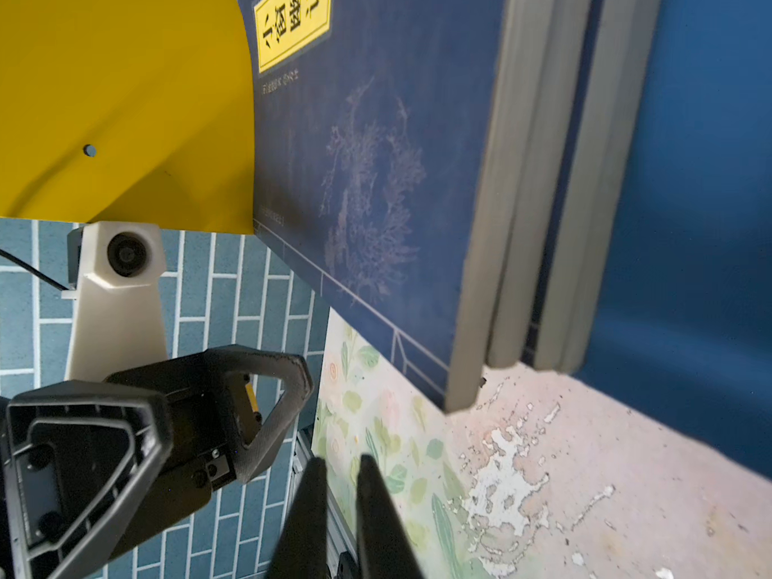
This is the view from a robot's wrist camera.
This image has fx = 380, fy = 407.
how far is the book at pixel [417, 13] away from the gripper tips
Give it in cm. 10.5 cm
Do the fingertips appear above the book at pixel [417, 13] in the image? no
